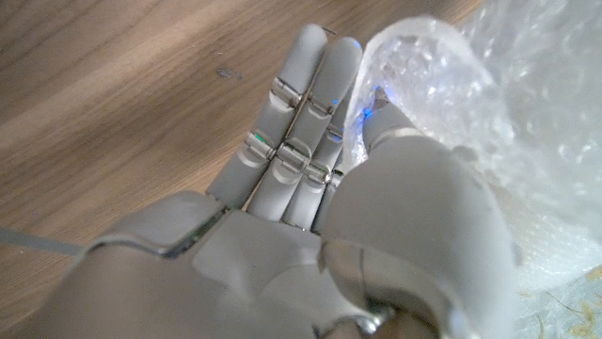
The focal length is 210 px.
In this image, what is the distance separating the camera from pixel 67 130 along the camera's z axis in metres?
0.186

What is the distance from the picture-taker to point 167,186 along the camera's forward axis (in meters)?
0.273

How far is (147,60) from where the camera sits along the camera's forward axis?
0.602 feet

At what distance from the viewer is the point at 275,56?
0.772ft

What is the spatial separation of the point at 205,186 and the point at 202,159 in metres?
0.049

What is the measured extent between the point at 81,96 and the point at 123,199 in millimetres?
120

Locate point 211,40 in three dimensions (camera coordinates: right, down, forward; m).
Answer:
(-0.088, -0.119, 0.197)

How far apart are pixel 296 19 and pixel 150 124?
183 mm

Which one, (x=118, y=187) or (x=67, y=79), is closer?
(x=67, y=79)

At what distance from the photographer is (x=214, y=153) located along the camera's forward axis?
0.276 m

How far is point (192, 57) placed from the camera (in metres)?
0.199

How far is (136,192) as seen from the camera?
25.6cm

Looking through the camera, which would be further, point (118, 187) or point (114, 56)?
point (118, 187)

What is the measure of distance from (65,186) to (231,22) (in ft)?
0.747

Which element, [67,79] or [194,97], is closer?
[67,79]

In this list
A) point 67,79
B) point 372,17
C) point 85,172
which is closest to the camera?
point 67,79

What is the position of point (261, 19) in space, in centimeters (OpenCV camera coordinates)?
(-4.3, -14.4, 20.6)

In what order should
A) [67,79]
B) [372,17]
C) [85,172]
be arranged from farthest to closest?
1. [372,17]
2. [85,172]
3. [67,79]

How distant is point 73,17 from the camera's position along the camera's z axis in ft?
0.488

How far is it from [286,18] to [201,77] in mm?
104

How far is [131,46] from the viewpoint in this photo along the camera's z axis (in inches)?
6.80

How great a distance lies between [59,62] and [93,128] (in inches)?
2.11

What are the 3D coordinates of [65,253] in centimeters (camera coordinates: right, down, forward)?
(-29.6, 8.8, 25.8)
